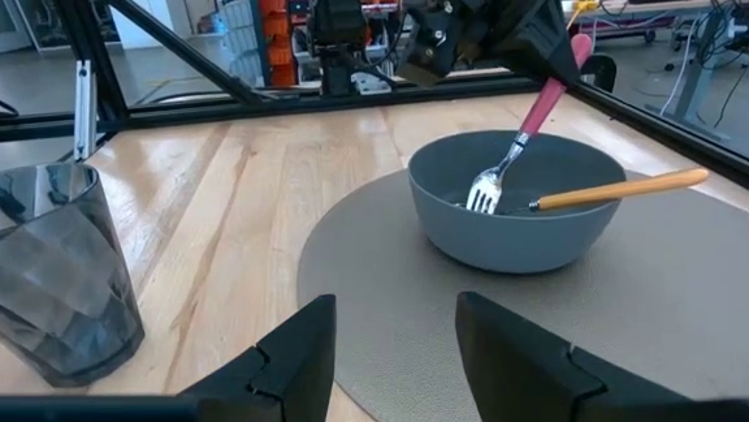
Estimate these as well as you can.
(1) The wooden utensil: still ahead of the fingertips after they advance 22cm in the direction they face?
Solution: no
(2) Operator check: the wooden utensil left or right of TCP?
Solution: right
